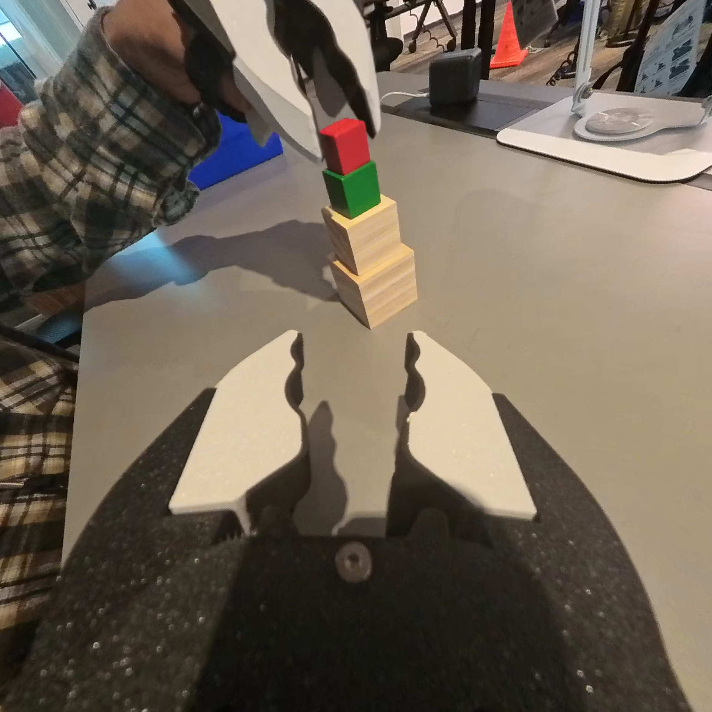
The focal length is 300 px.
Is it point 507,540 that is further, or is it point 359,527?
point 359,527

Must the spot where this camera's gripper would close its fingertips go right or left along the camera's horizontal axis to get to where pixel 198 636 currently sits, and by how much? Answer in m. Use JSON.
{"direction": "left", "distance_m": 0.022}

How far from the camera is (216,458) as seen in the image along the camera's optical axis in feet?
0.230

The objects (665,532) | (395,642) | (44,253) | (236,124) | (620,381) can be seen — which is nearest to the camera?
(395,642)

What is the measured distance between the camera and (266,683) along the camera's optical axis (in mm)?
38

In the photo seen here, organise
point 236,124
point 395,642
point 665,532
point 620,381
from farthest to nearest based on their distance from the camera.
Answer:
point 236,124 → point 620,381 → point 665,532 → point 395,642

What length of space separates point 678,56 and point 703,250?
1.563 metres

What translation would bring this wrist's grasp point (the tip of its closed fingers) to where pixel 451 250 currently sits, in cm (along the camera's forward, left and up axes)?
(15.0, -9.4, 9.5)

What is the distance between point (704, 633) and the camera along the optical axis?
0.390ft

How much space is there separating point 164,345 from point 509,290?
0.330m

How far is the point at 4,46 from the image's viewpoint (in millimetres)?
2897

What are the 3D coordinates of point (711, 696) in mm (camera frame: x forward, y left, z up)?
(110, -131, -126)

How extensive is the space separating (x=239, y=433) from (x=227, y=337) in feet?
0.779

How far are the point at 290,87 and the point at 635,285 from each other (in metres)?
0.265

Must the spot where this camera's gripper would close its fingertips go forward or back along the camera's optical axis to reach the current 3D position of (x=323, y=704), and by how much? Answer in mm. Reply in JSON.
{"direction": "back", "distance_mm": 107}

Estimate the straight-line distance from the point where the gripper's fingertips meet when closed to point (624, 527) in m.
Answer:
0.158

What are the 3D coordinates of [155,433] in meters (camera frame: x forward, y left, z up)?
(0.241, 0.161, -0.062)

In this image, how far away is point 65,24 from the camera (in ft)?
9.699

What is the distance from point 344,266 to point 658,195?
299mm

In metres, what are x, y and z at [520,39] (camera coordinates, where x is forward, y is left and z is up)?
(2.080, -1.148, 2.202)

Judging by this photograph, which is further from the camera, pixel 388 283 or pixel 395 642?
pixel 388 283

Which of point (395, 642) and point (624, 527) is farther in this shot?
point (624, 527)

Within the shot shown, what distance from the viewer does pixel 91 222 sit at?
268 millimetres

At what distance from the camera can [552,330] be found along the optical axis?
21.5 cm

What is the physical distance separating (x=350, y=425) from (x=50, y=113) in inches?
12.68

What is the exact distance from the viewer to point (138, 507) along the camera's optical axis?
6.0 cm

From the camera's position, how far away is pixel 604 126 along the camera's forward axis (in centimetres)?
34.0
